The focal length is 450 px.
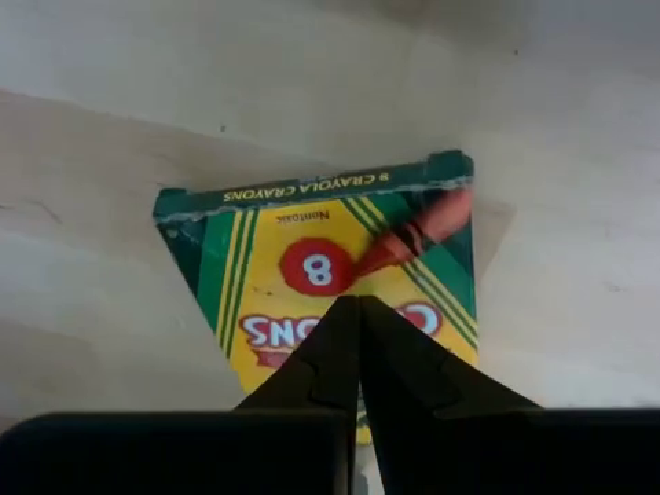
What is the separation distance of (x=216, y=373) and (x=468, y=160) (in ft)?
0.367

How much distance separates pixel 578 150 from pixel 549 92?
15 mm

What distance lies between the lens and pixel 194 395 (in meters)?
0.168

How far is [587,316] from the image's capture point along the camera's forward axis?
4.63 inches

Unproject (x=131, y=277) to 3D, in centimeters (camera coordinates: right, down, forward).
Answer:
(-6.0, 0.9, 13.4)

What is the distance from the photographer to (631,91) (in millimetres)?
84

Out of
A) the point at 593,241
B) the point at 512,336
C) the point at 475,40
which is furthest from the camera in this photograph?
the point at 512,336

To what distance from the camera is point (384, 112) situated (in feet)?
0.306

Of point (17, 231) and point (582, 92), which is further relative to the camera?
point (17, 231)

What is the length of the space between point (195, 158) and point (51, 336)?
10.1 cm

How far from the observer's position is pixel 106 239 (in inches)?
4.98

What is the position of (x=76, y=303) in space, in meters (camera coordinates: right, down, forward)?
(-0.084, 0.018, 0.145)

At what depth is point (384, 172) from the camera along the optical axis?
0.323 feet

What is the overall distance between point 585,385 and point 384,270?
0.078 m

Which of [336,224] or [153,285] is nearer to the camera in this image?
[336,224]

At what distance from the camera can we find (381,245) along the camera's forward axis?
0.335 ft

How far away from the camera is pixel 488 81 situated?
8.7 centimetres

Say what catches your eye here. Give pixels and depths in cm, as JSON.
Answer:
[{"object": "crayon box", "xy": [333, 281], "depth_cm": 11.0}]
